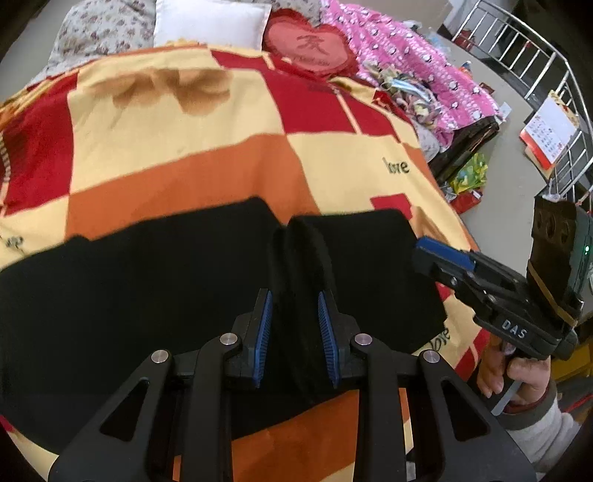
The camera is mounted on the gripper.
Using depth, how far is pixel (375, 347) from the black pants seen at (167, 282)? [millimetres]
116 millimeters
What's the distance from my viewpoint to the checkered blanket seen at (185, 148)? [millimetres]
198 millimeters
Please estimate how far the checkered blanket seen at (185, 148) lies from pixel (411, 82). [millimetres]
962 millimeters
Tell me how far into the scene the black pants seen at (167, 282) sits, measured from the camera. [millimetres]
120 millimeters
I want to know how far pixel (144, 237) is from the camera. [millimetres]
125 millimeters
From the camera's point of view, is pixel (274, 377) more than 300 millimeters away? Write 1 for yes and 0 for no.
0
